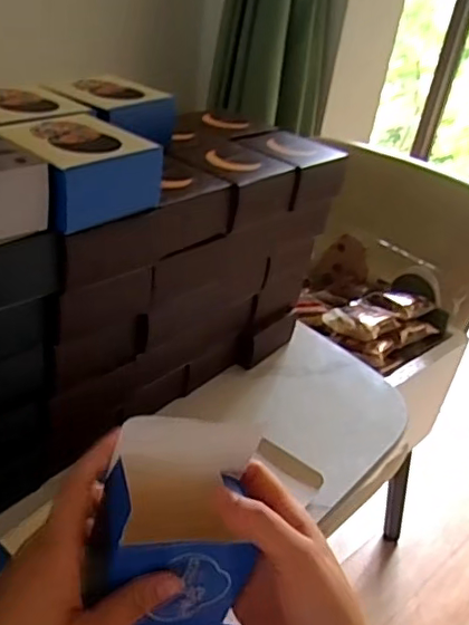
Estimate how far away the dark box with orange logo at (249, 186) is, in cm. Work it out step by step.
Endpoints: (171, 147), (288, 210)
True size ≈ 12.4 cm
Size in pixels = √((288 − 171)² + (210 − 147)²) = 133 px
Focal length ≈ 620 px
Distance = focal length × true size ÷ size in pixels = 620 × 12.4 ÷ 133 = 57.8 cm
